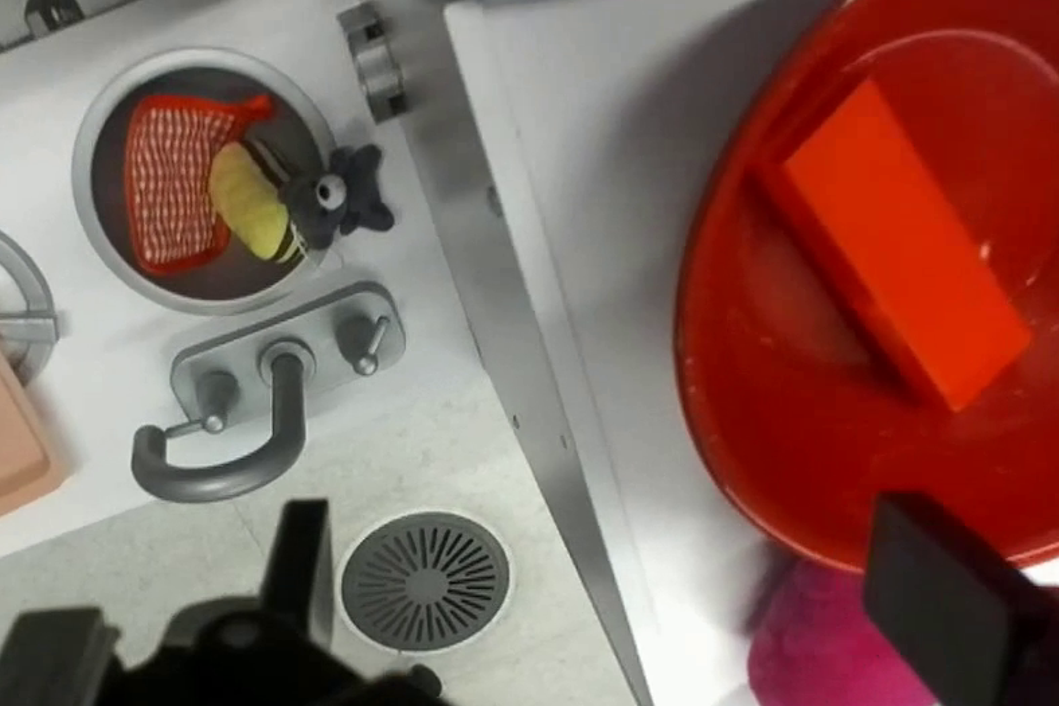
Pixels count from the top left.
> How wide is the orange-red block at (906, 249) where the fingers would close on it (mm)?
30 mm
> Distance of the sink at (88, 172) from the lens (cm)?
59.3 cm
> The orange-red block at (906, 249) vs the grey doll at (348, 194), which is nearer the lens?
the orange-red block
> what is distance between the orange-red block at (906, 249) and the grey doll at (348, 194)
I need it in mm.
408 mm
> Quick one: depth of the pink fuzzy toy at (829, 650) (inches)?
10.8 in
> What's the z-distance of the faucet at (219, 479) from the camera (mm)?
522 mm
